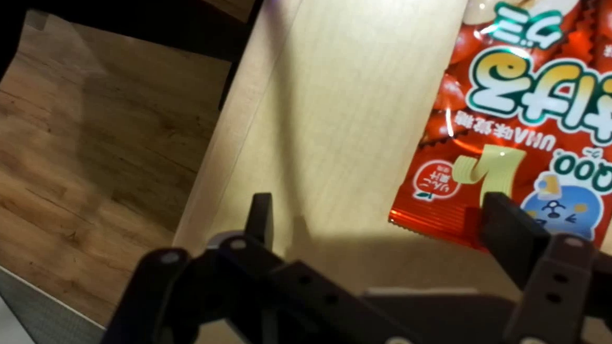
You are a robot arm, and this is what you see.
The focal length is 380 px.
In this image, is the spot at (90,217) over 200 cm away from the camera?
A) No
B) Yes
A
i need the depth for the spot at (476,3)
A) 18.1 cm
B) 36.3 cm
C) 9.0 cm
A
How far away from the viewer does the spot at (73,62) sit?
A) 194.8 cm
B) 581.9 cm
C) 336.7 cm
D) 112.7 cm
D
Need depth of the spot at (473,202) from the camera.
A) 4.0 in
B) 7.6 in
B
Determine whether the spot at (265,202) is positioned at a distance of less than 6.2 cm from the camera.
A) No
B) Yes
A
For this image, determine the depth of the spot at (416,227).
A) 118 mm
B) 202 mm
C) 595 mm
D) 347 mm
B
